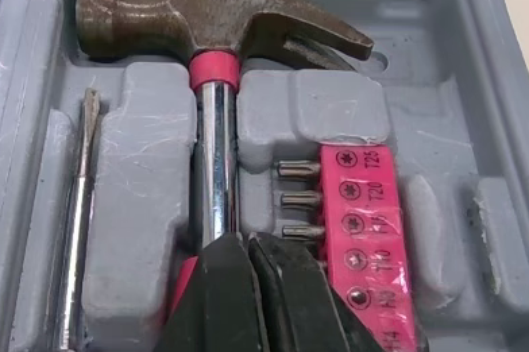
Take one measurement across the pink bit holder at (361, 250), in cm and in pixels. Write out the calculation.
Actual size ≈ 1.7 cm
Opposite edges: (325, 255), (405, 245)
Apparent size = √((405 − 325)² + (255 − 245)²) = 81 px
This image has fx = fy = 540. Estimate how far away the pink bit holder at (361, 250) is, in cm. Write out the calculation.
Distance from the camera = focal length × actual size / apparent size = 540 × 1.7 / 81 = 11.3 cm
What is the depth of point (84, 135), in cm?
12.0
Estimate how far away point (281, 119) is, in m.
0.121
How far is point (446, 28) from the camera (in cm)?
14.1
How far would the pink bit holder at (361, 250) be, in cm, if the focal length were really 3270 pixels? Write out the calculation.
Distance from the camera = focal length × actual size / apparent size = 3270 × 1.7 / 81 = 68.6 cm
